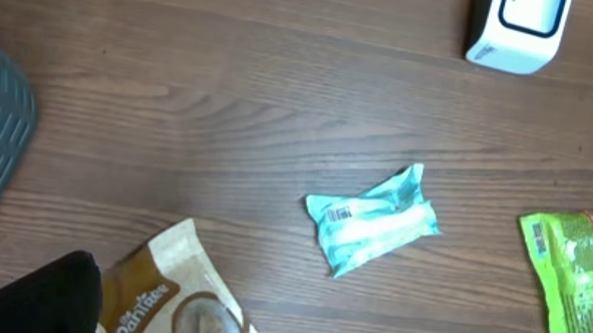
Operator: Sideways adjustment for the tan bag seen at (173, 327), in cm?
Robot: Left 14.7 centimetres
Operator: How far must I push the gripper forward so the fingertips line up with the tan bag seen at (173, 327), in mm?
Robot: 211 millimetres
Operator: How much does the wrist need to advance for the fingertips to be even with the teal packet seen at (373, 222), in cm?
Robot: 32.0 centimetres
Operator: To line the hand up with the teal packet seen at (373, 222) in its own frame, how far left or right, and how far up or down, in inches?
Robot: Right 1.1 inches, down 9.6 inches
